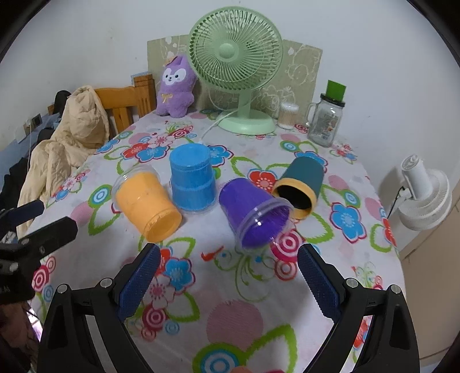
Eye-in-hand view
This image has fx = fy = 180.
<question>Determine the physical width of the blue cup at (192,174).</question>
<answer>About 5.7 centimetres.</answer>
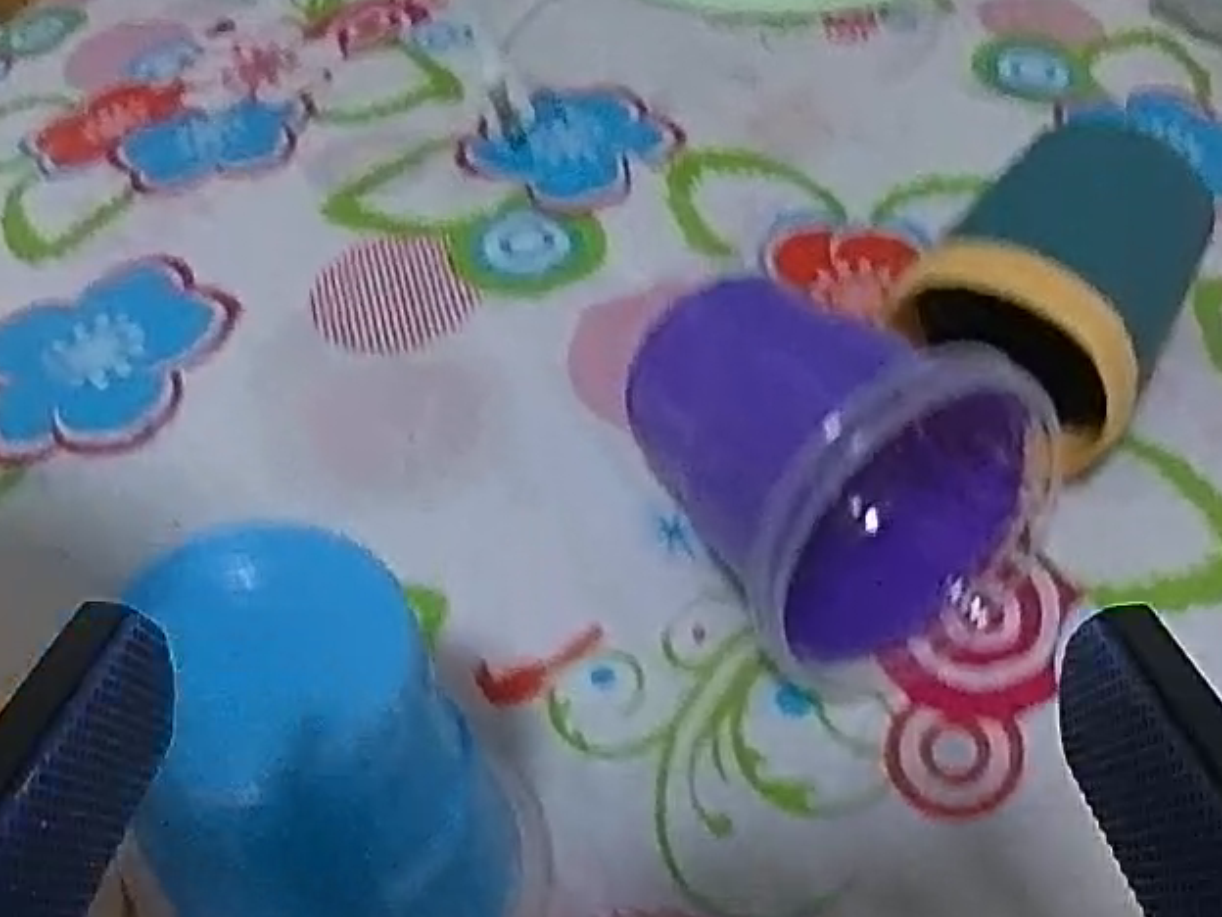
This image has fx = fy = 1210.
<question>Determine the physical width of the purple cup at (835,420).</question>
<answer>About 6.6 centimetres.</answer>
